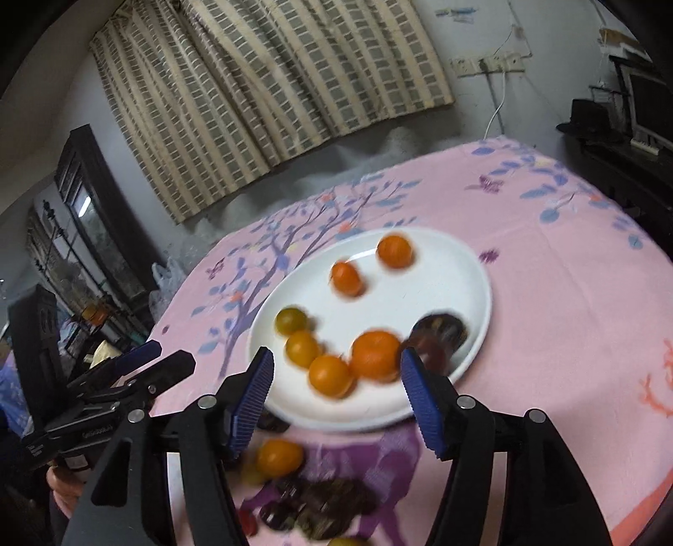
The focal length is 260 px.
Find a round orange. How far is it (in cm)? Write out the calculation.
Position in the image: (330, 376)
Edges: (310, 365), (351, 386)
Span in pixels = √((351 - 310)² + (386 - 365)²) = 46 px
Real span ≈ 3.7 cm
Distance from the camera = focal length × real span / span in pixels = 260 × 3.7 / 46 = 20.9 cm
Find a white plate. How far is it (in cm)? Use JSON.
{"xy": [447, 277], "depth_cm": 25.5}
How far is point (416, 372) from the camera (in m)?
0.097
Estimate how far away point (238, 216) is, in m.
1.217
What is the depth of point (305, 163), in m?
1.018
